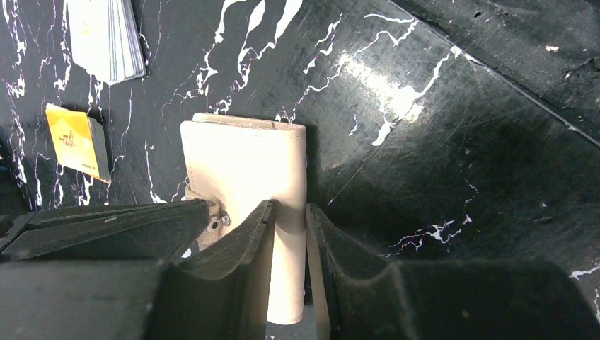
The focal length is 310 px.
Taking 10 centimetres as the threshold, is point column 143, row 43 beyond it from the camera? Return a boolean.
true

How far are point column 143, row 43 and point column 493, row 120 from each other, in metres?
They're about 0.200 metres apart.

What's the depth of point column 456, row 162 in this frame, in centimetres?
Approximately 11.0 centimetres.

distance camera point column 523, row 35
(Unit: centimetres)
About 10.2 centimetres from the camera.

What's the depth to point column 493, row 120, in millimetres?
The camera is 100 millimetres from point column 493, row 120.

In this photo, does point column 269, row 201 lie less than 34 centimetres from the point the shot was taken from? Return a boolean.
true

